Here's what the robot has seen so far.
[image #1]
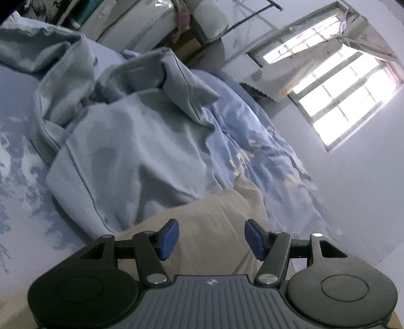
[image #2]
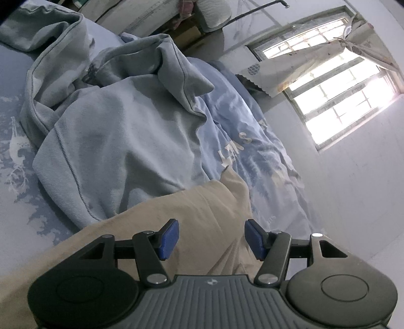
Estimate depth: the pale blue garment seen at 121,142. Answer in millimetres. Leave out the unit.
163
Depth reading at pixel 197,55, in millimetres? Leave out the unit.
1150
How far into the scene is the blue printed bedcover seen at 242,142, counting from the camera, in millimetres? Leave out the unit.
772
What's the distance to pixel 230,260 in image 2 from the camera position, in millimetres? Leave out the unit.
247
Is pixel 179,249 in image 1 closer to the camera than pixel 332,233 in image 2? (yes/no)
Yes.
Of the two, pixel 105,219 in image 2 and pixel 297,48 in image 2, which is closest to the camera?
pixel 105,219 in image 2
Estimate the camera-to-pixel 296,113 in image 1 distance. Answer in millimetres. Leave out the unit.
1126
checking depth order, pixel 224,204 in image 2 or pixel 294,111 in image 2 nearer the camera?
pixel 224,204 in image 2
